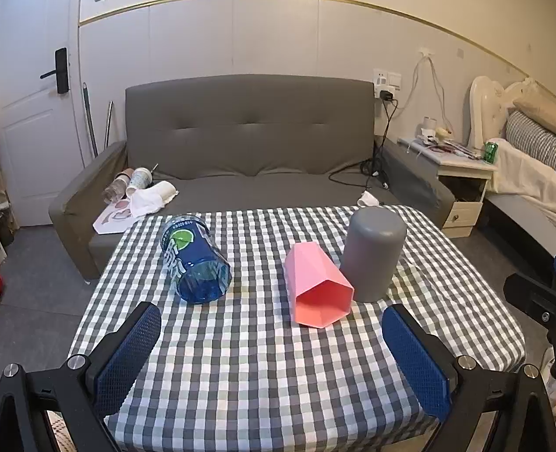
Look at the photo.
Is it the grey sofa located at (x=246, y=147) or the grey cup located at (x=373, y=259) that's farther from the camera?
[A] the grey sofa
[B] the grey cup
A
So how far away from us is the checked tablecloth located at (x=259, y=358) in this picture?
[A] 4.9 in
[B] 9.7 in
B
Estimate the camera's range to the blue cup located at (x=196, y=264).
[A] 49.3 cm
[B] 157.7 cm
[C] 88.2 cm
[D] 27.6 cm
D
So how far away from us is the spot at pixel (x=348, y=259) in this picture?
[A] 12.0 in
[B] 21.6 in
A
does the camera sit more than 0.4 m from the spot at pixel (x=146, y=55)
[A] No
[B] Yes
B
